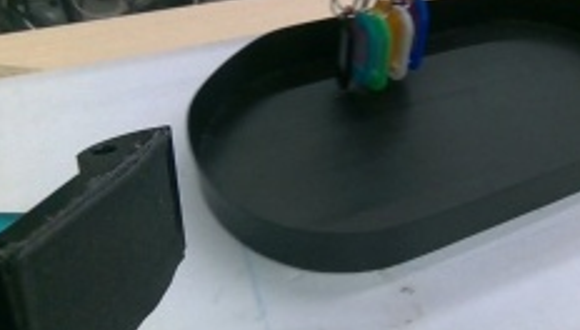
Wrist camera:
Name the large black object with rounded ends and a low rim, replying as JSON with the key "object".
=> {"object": "tray"}
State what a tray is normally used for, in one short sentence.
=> A tray is normally used for holding or carrying things.
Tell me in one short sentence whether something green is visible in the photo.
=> Yes, something green is visible.
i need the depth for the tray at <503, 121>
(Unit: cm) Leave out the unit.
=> 30.5
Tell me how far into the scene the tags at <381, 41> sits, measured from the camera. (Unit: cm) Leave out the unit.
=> 28.5
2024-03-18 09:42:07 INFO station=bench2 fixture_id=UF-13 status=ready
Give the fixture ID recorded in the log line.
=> The fixture ID is UF-13.
